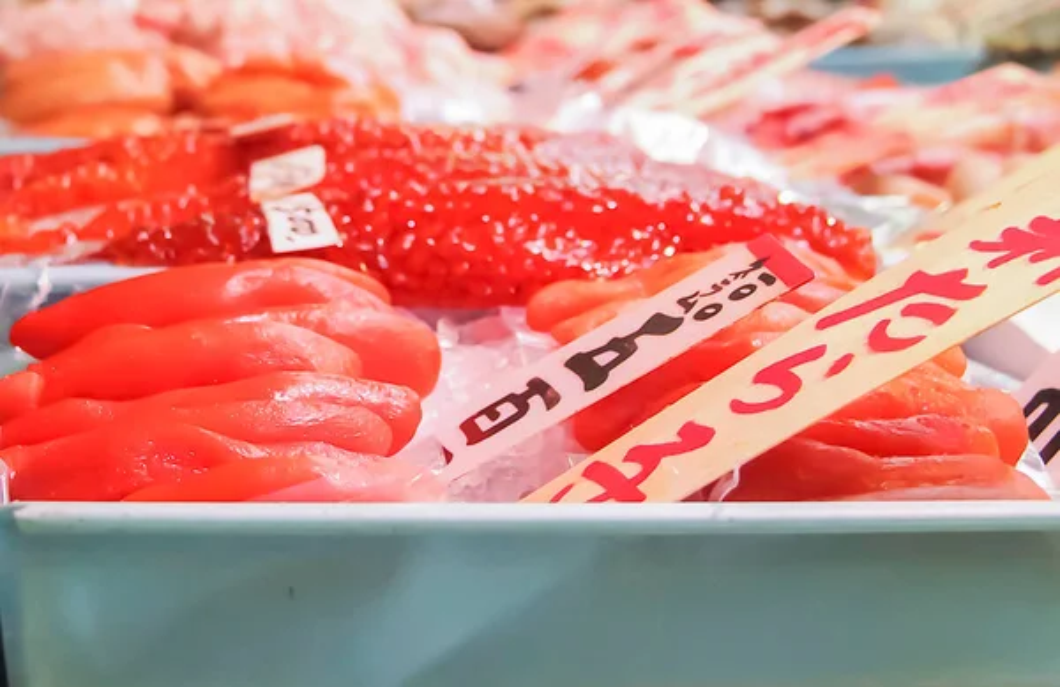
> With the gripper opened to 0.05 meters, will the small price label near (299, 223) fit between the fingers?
yes
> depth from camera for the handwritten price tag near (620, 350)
roughly 0.480 meters
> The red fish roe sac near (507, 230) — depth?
roughly 0.592 meters
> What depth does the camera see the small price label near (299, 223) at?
roughly 0.588 meters
